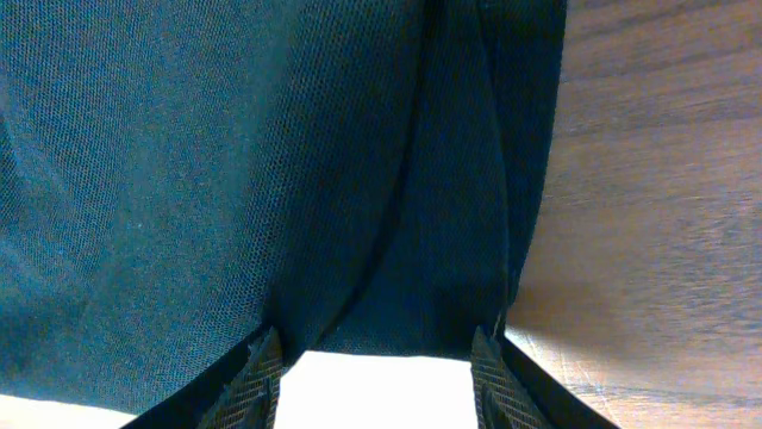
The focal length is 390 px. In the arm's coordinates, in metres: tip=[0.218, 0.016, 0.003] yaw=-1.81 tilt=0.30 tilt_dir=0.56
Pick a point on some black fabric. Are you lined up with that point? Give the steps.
Black fabric: pixel (274, 155)
Spot straight below the gripper: (384, 333)
Error right in the image ≈ -0.025 m
Error up in the image ≈ 0.048 m
Image right, in the arm's axes = (cos(yaw), sin(yaw)) = (cos(-1.81), sin(-1.81)) = (-0.237, -0.972)
Image up, in the arm's axes = (-sin(yaw), cos(yaw)) = (0.972, -0.237)
Move = error right × image right + error up × image up = -0.025 × (-0.237, -0.972) + 0.048 × (0.972, -0.237) = (0.053, 0.013) m
Goal = tip + move = (0.218, 0.016) + (0.053, 0.013) = (0.271, 0.029) m
Length of the move = √(0.053² + 0.013²) = 0.055 m
Lined up (within 0.02 m)? 0.055 ≥ 0.02, so no
